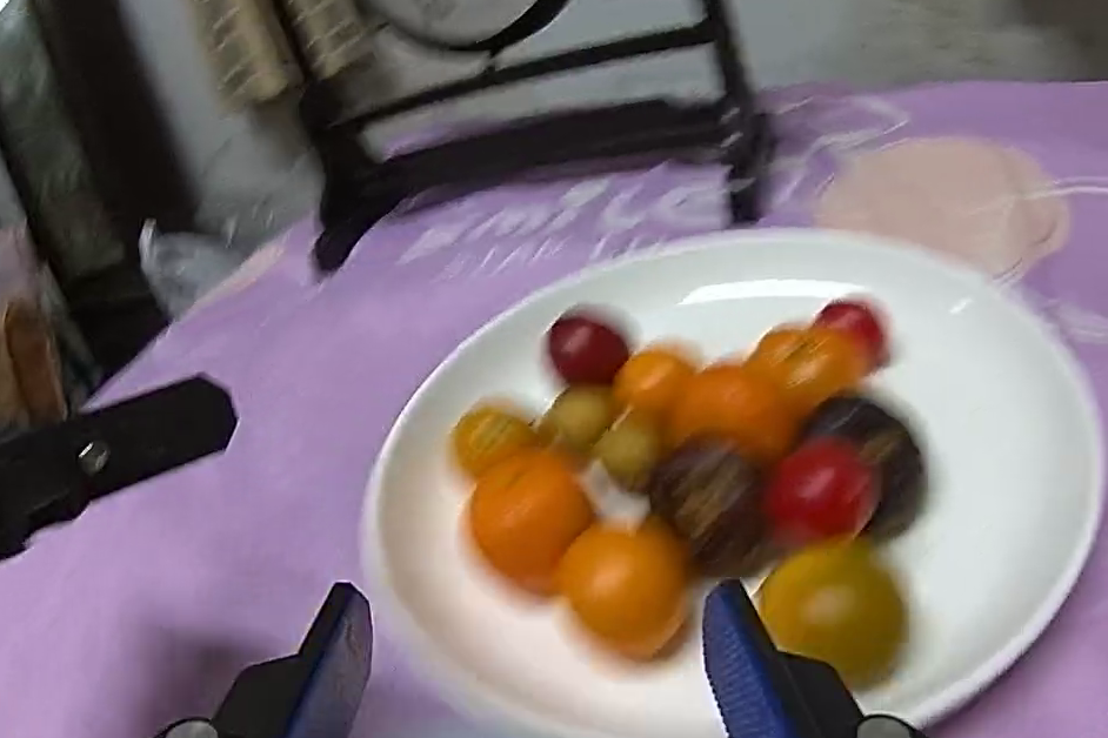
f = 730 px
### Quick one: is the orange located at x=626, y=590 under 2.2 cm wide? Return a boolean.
false

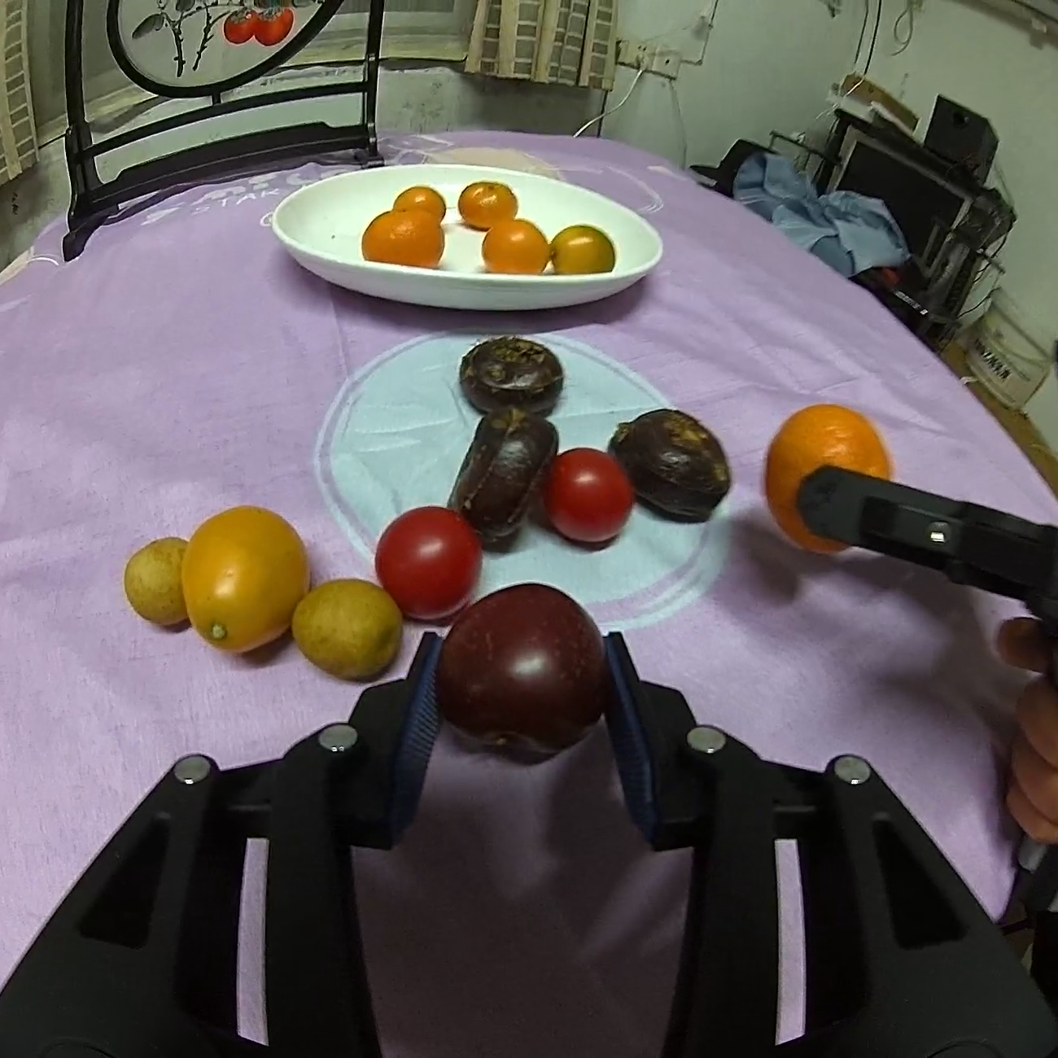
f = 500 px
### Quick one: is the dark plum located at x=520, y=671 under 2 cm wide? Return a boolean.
false

